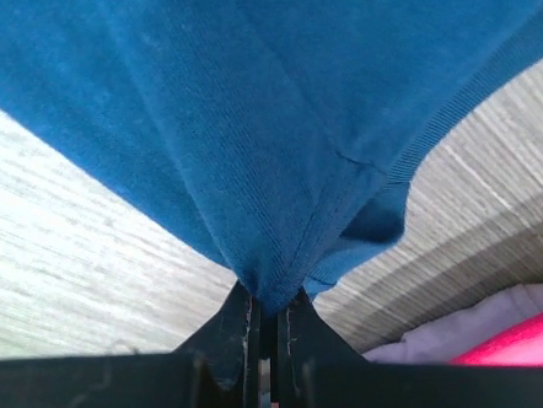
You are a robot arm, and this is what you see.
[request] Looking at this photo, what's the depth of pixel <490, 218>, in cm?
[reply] Estimated at 17.3 cm.
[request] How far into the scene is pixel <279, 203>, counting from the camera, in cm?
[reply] It's about 13.6 cm away.
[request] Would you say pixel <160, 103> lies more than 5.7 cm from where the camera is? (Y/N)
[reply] Y
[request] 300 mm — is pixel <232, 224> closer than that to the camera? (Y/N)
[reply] Y
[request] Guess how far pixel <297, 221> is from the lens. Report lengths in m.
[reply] Its depth is about 0.138 m.
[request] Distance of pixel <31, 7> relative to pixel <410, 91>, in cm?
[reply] About 9.7 cm, straight-line.
